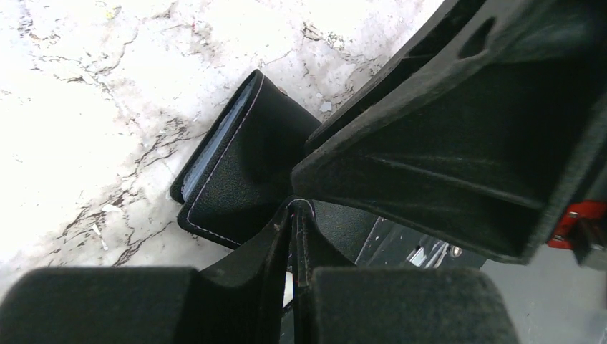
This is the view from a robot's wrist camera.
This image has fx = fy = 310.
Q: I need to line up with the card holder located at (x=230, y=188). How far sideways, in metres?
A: left 0.026 m
